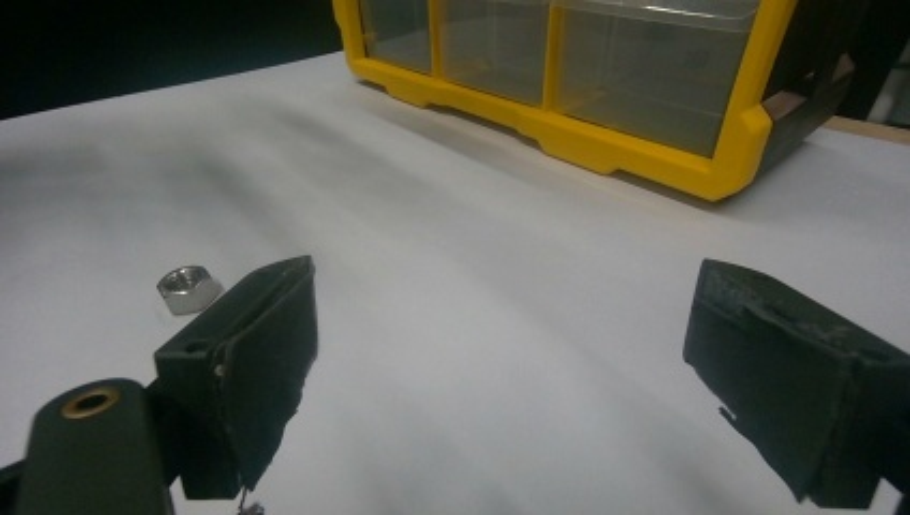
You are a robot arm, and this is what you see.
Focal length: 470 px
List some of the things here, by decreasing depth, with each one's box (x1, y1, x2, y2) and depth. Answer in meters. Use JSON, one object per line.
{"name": "yellow organizer box", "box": [333, 0, 852, 200], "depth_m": 0.241}
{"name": "silver hex nut", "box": [157, 266, 223, 315], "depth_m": 0.208}

